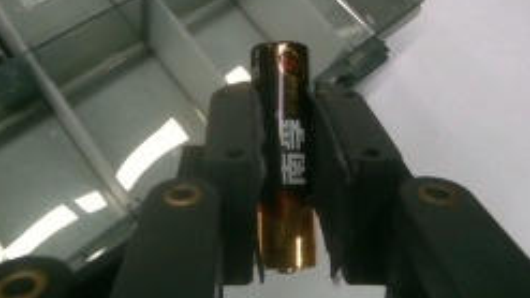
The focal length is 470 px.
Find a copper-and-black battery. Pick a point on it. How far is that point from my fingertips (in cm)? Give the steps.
Where the fingertips would meet: pixel (278, 123), depth ≈ 11.4 cm
Copper-and-black battery: pixel (280, 76), depth ≈ 10.3 cm
Ahead = object depth − fingertip depth = 10.3 − 11.4 = -1.1 cm
Right of the fingertips ≈ 0.0 cm
Down from the fingertips ≈ -1.1 cm
Straight-line distance = √(ahead² + right² + down²) = √((-1.1)² + 0.0² + (-1.1)²) = 1.6 cm
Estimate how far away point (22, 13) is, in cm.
19.9
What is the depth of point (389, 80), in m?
0.227
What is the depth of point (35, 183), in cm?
17.4
